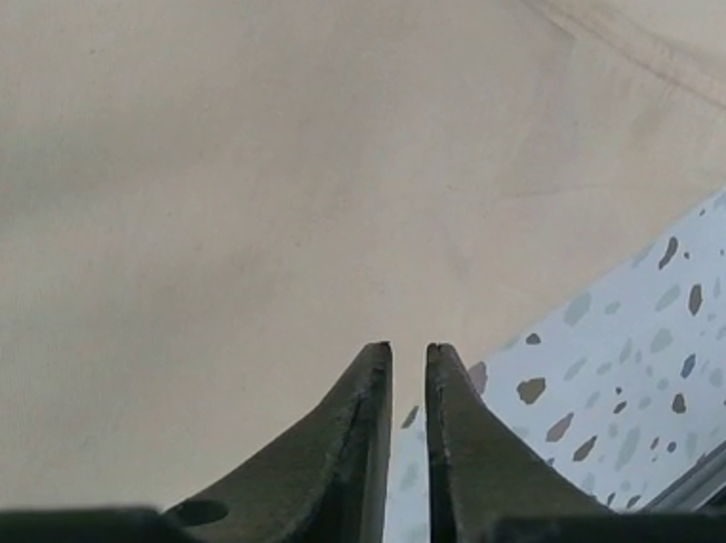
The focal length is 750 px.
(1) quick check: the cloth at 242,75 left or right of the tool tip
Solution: The cloth at 242,75? left.
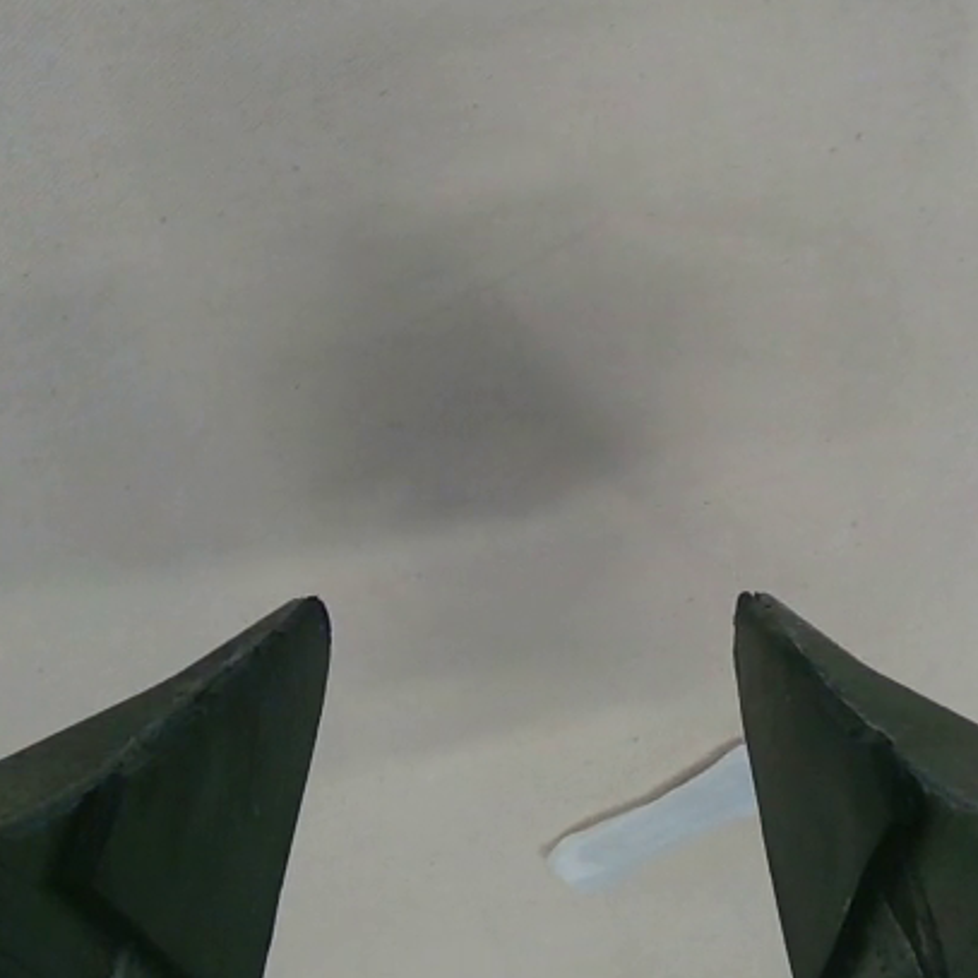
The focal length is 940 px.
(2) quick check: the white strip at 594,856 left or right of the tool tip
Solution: The white strip at 594,856? right.
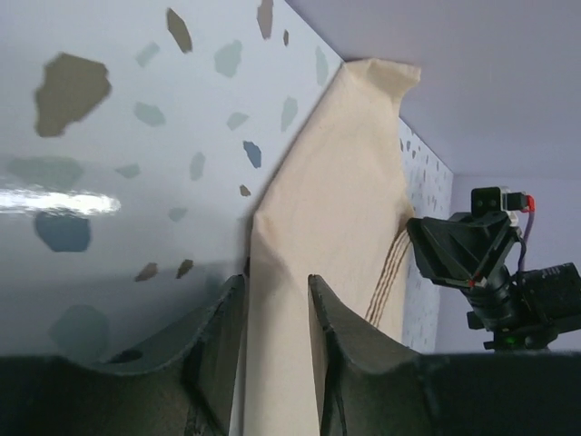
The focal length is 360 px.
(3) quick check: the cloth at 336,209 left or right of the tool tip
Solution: The cloth at 336,209? right.
